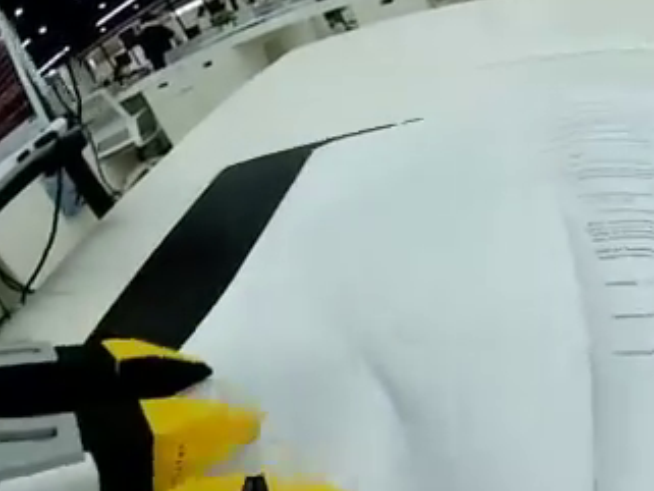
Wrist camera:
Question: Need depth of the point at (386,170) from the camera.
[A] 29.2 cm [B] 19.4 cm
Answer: A

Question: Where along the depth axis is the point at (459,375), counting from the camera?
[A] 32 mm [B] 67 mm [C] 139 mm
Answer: C

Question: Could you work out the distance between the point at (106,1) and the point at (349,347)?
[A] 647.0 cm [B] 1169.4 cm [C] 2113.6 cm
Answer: A

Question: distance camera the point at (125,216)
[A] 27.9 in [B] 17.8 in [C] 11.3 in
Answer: B

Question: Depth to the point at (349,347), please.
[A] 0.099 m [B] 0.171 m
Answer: B

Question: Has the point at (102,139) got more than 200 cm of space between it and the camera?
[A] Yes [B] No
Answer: A

